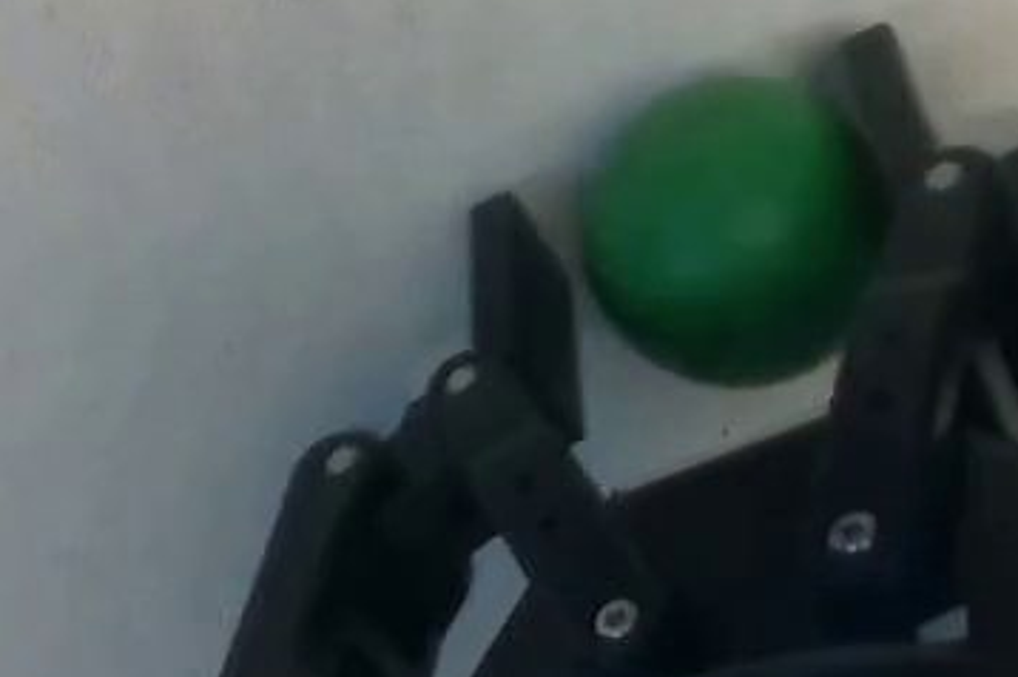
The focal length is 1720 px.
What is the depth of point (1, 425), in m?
0.28
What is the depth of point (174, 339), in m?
0.27
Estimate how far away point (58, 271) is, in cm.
26.4
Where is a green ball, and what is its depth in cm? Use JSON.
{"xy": [735, 203], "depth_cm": 22.4}
